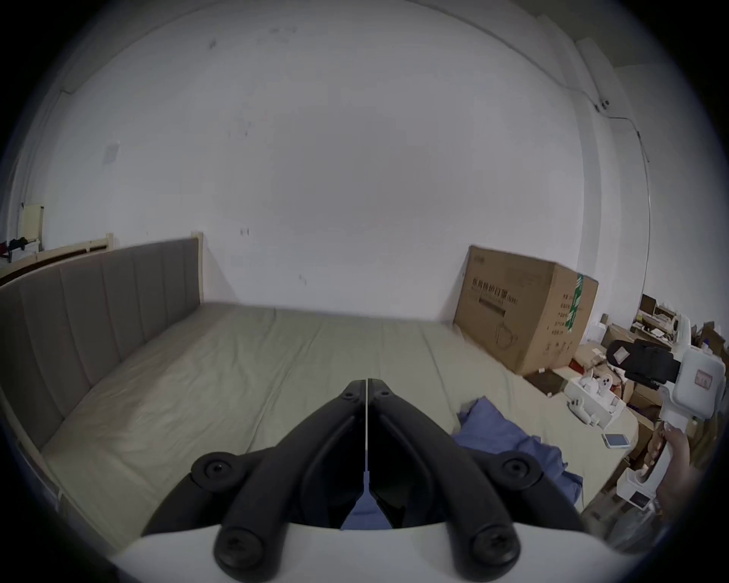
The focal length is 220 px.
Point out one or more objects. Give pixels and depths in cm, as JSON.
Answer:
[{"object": "shirt", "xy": [497, 437], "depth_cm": 41.4}]

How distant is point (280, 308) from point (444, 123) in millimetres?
1416

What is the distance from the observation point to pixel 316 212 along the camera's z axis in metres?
1.012

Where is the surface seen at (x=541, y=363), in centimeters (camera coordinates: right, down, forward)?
(80.9, 32.4, 74.0)

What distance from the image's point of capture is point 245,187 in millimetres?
913

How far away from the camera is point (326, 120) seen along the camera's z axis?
88.1 cm

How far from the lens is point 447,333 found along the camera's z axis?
43.11 inches

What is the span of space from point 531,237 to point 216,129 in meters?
2.124

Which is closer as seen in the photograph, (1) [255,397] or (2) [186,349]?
(1) [255,397]

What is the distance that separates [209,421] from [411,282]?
1.095 m

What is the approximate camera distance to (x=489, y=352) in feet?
3.062

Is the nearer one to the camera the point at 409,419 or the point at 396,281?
the point at 409,419

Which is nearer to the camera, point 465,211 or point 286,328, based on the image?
point 286,328

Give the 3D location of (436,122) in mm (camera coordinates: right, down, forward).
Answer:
(410, -977, 948)

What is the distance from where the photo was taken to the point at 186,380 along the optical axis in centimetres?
44.0

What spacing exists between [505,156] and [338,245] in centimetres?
124.3

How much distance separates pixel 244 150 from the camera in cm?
85.3

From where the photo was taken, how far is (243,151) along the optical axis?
85.4cm
